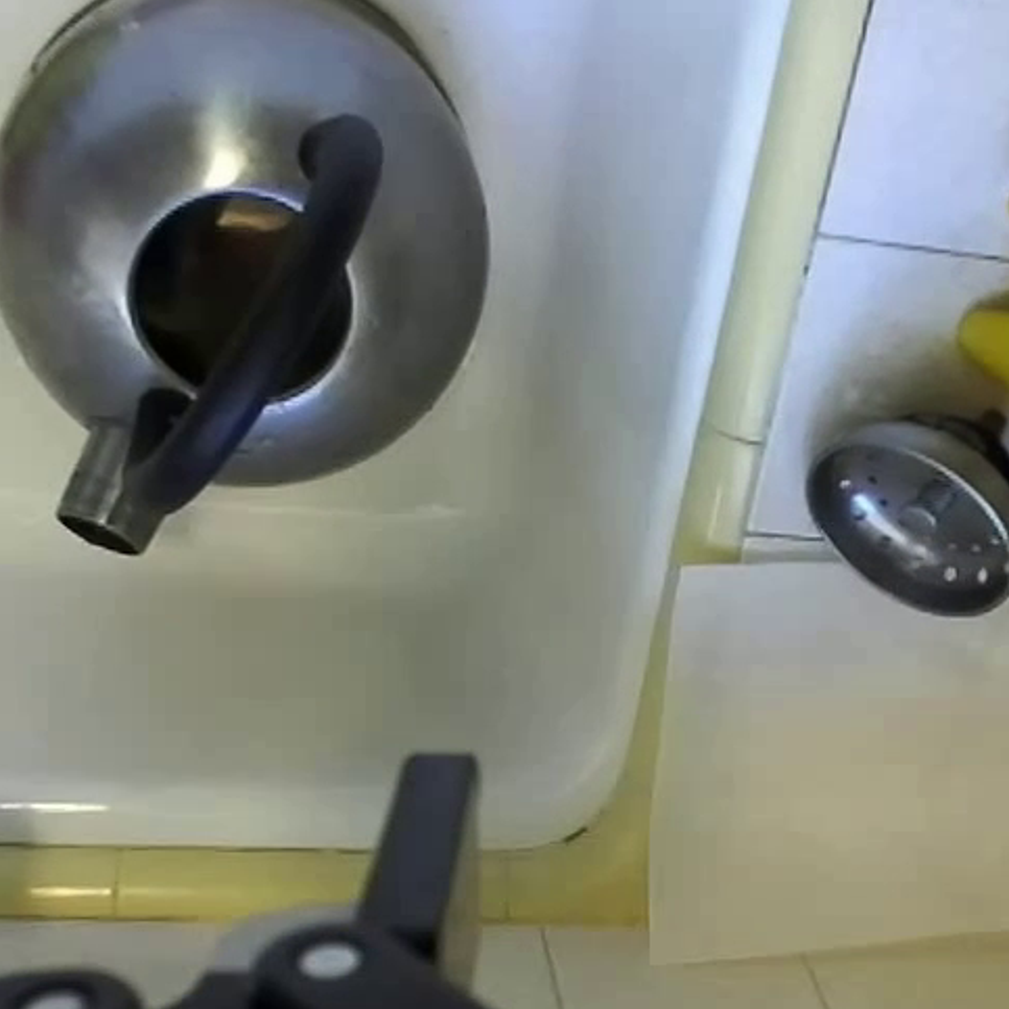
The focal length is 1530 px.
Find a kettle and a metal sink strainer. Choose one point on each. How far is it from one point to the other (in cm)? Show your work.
Kettle: at (235, 180), depth ≈ 52.0 cm
Metal sink strainer: at (911, 483), depth ≈ 51.8 cm
Difference across the image ≈ 25.1 cm
Depth difference = 52.0 - 51.8 = 0.2 cm
Distance = √(difference across the image² + depth difference²) = √(25.1² + 0.2²) = 25.1 cm
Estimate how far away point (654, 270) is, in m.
0.56
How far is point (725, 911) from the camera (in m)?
0.64
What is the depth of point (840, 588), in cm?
57.4
